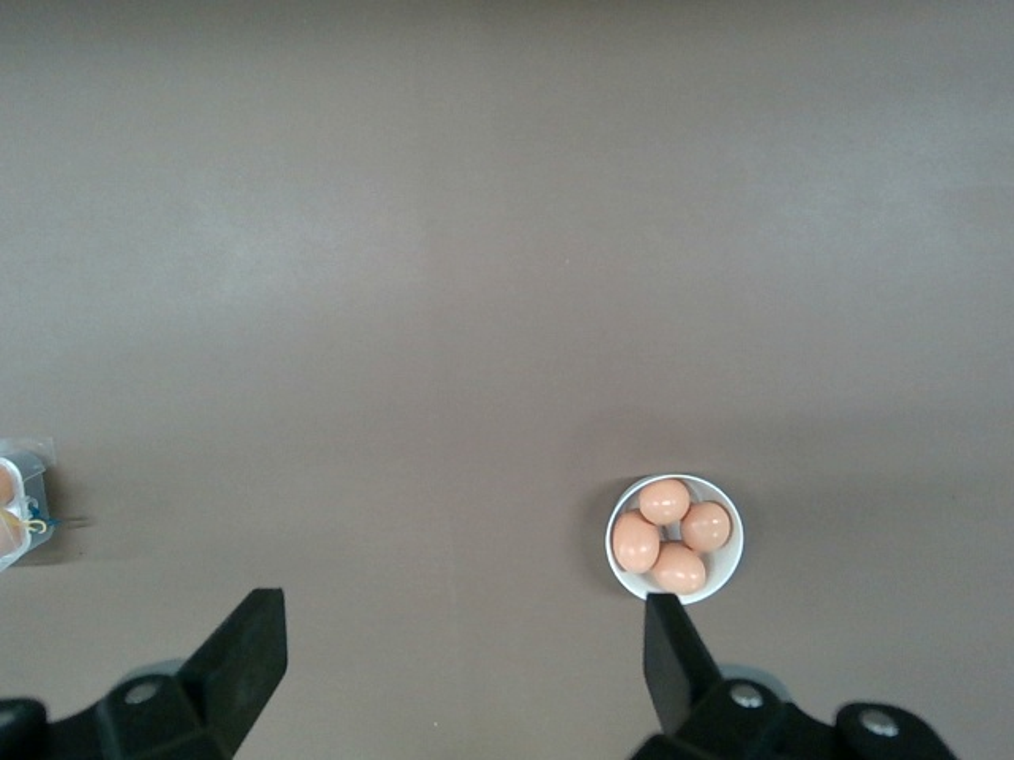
Query: So how far away from us is the orange-brown egg at pixel x=636, y=537 in this picture in cm? Format: JSON
Result: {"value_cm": 52.9}
Query: For a 10 centimeters opening, is the orange-brown egg at pixel x=636, y=537 narrow enough? Format: JSON
Result: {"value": true}
Query: Checking: how far is the white bowl at pixel x=720, y=562 from the orange-brown egg at pixel x=636, y=537 in cm? Format: JSON
Result: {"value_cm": 7.9}
